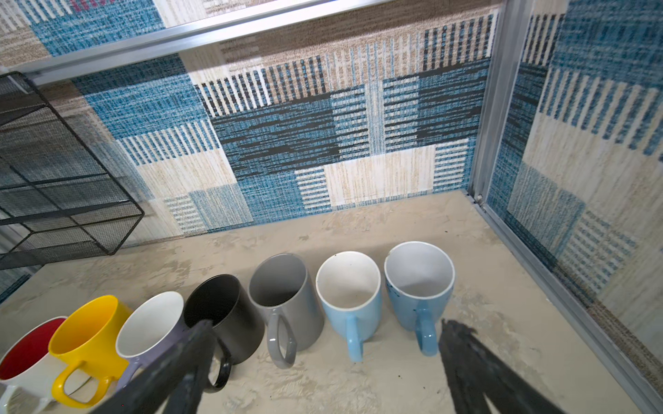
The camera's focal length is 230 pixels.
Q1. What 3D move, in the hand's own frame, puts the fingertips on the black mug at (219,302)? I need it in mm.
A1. Move the gripper 168 millimeters left, 209 millimeters down and 204 millimeters forward.

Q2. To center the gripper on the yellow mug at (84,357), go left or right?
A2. left

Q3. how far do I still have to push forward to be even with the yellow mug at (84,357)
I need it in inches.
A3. Around 5.1 inches to go.

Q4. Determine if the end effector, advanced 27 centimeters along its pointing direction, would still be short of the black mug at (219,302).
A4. Nope

